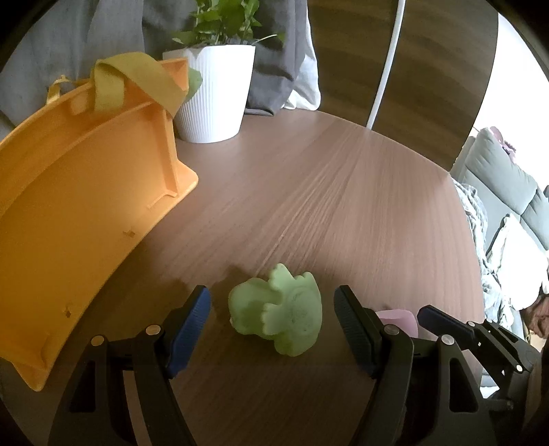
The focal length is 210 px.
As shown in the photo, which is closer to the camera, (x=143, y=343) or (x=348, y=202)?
(x=143, y=343)

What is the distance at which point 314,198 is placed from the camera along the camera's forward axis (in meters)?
0.234

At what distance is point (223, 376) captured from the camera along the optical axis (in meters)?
0.112

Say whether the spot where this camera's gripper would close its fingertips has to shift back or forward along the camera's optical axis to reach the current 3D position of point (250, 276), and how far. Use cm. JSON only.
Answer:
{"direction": "forward", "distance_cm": 3.3}

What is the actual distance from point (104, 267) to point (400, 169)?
451mm

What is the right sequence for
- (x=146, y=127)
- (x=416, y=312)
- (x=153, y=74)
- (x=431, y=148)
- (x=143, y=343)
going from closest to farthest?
(x=143, y=343) → (x=153, y=74) → (x=146, y=127) → (x=416, y=312) → (x=431, y=148)

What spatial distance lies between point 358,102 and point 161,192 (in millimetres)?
485

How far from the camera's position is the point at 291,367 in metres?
0.121

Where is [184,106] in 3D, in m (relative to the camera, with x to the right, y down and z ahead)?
(-0.123, -0.178, 0.238)

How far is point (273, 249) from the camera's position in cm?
18.3

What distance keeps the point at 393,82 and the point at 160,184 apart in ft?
1.688

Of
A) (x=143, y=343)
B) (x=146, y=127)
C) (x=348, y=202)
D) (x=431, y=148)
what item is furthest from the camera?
(x=431, y=148)

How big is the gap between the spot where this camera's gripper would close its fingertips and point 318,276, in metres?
0.055

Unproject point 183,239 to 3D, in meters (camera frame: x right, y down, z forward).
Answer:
(-0.079, 0.006, 0.177)

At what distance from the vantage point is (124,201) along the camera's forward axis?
0.140m

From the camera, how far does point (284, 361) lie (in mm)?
123

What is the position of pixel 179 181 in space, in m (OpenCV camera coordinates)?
(-0.093, -0.052, 0.194)

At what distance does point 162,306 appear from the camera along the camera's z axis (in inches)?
5.34

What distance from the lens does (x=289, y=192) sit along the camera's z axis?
0.237 meters

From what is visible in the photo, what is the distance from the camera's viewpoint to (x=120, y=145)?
0.363 ft

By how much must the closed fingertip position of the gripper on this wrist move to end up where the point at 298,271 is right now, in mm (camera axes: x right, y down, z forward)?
(21, -3, 40)

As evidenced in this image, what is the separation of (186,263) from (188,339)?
0.097 meters

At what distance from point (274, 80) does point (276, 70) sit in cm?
2.4

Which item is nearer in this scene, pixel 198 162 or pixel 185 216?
pixel 185 216

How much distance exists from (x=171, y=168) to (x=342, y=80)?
1.526 ft

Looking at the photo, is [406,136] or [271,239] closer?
[271,239]

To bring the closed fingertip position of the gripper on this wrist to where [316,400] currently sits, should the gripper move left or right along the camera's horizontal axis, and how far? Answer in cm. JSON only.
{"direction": "right", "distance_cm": 2.9}
